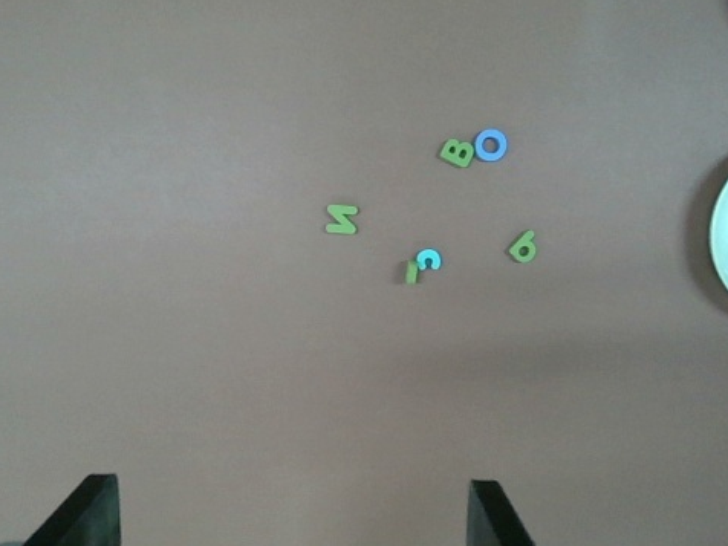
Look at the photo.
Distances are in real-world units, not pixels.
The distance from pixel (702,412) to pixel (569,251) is 9.4 inches.
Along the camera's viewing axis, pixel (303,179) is 24.9 inches out.
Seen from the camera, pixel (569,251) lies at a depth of 25.7 inches.
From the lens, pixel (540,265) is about 25.7 inches away.
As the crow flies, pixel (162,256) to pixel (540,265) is 16.2 inches.
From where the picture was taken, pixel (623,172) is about 25.4 inches away.
